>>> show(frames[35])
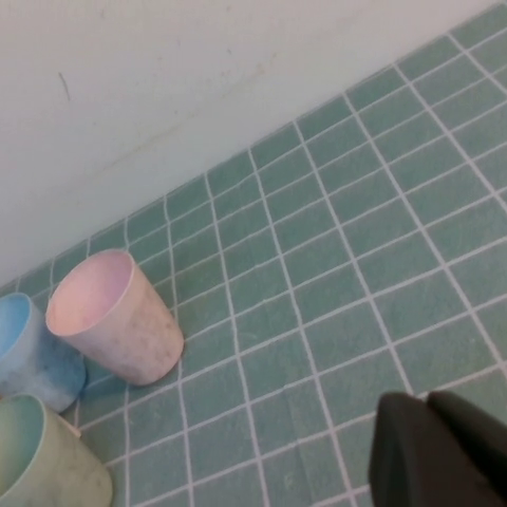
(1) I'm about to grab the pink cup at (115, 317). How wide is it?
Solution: 0.065 meters
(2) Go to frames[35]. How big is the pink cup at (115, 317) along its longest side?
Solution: 0.103 meters
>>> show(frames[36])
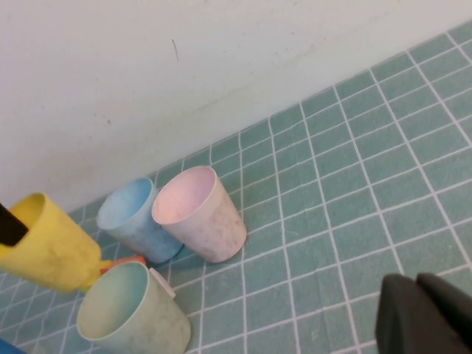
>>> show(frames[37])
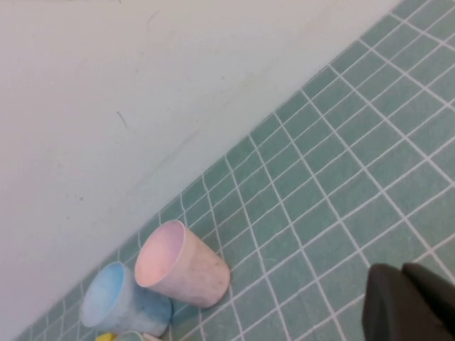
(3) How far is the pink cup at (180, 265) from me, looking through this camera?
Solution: 0.415 meters
